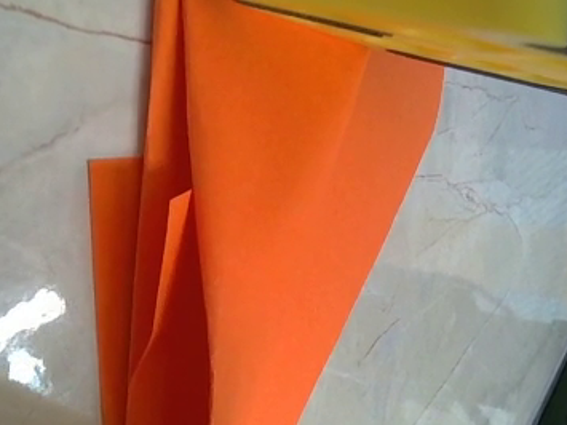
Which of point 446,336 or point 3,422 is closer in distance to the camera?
point 3,422

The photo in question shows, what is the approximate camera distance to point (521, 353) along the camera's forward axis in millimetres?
271

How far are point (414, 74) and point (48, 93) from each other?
0.095 metres

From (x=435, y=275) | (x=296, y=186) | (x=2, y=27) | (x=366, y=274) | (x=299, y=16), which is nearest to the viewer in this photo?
(x=2, y=27)

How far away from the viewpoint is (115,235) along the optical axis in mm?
75

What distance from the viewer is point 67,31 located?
6.7 cm

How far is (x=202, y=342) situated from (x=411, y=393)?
9.9cm

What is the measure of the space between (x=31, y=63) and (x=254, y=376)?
0.201ft

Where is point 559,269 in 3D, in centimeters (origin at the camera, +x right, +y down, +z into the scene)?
(13.1, 2.8, 31.6)

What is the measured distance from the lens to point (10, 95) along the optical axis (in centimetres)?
6.2

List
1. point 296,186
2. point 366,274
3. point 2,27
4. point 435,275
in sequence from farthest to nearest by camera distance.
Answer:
point 435,275 > point 366,274 > point 296,186 > point 2,27

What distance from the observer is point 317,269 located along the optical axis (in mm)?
117

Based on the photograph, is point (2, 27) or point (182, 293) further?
point (182, 293)

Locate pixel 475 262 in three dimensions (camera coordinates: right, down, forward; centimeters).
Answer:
(5.8, 1.6, 20.0)

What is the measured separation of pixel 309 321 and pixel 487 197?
0.106 meters

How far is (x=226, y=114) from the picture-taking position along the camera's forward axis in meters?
0.087

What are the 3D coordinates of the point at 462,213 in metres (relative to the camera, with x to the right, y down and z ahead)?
(0.050, 0.001, 0.184)

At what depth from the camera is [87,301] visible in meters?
0.072

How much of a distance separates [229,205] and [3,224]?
3.4 cm

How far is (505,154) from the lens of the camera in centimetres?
21.3

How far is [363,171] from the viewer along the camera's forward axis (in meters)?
0.128

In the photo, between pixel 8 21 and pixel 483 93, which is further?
pixel 483 93
